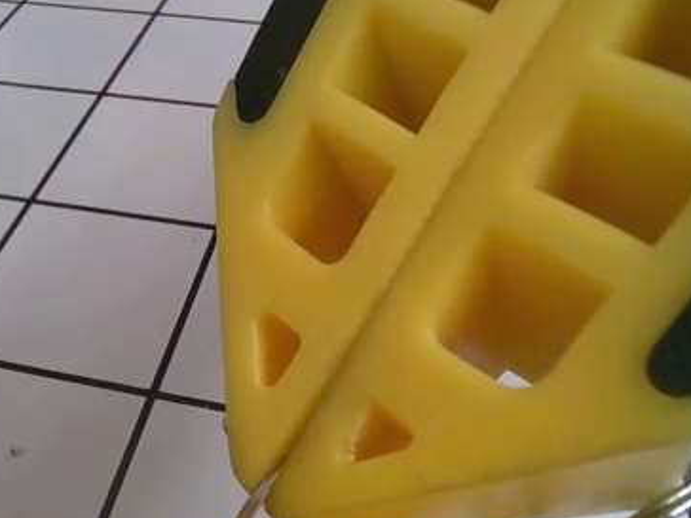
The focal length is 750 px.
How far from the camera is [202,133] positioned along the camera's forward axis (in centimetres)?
41.5

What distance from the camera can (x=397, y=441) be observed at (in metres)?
0.067

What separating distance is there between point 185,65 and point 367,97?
41.6cm

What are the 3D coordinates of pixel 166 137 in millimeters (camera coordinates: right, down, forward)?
(-99, -67, 411)

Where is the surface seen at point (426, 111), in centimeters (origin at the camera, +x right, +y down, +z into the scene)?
(0.8, -1.4, 7.6)

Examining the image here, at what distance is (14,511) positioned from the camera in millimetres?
250

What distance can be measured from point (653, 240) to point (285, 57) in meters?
0.037

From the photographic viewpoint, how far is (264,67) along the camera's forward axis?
0.248 feet

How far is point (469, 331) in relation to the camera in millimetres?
74

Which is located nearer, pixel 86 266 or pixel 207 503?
pixel 207 503

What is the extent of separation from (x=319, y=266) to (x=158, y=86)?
409 millimetres

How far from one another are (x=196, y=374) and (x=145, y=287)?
5.5 centimetres

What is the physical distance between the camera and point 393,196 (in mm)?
65

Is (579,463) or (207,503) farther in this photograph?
(207,503)

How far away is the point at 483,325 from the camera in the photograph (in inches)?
3.00

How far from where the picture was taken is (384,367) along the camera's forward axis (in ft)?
0.216

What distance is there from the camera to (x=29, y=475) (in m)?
0.261

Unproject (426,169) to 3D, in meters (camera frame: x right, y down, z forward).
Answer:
(0.006, -0.007, 0.063)

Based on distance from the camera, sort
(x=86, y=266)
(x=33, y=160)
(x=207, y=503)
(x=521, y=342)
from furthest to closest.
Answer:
(x=33, y=160) → (x=86, y=266) → (x=207, y=503) → (x=521, y=342)

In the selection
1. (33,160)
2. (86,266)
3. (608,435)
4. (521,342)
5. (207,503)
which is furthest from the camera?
(33,160)

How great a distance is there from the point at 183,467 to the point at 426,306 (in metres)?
0.226

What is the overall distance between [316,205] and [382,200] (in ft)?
0.047

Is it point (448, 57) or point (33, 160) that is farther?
point (33, 160)
